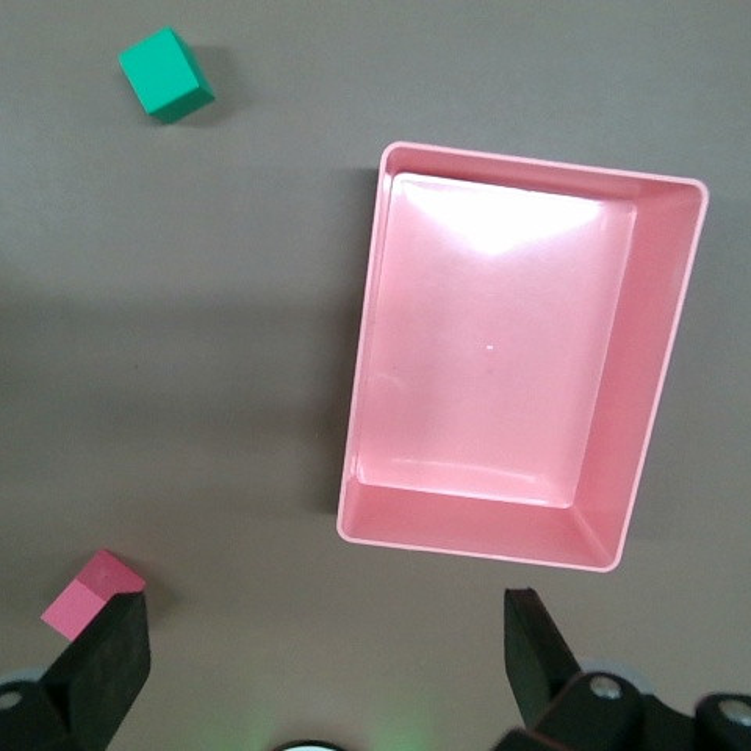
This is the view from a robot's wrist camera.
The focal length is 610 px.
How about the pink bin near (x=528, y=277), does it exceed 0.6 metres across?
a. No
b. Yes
a
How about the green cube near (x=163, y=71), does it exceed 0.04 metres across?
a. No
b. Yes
b
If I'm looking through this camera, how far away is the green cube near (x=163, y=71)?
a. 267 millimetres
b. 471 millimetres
b
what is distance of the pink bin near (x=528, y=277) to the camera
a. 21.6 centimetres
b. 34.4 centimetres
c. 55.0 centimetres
c
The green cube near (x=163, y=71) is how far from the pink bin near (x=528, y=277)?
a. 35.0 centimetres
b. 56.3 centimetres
a
